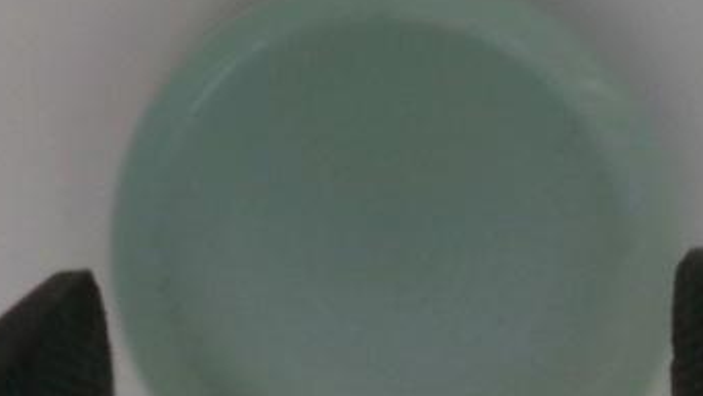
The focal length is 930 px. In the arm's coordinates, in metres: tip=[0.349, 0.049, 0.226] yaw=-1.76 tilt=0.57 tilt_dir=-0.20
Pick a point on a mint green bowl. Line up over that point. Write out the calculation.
Mint green bowl: at (390, 216)
Going straight down, the gripper lands at: (387, 286)
Error right in the picture ~ 0.002 m
Error up in the picture ~ 0.024 m
Picture right, in the arm's axes = (cos(yaw), sin(yaw)) = (cos(-1.76), sin(-1.76)) = (-0.188, -0.982)
Picture up, in the arm's axes = (-sin(yaw), cos(yaw)) = (0.982, -0.188)
Move = error right * picture right + error up * picture up = 0.002 * (-0.188, -0.982) + 0.024 * (0.982, -0.188) = (0.023, -0.006) m
Target = tip + move = (0.349, 0.049) + (0.023, -0.006) = (0.372, 0.043) m
Distance to move = sqrt(0.023**2 + (-0.006)**2) = 0.024 m
Lined up already (within 0.02 m)? 0.024 >= 0.02, so no
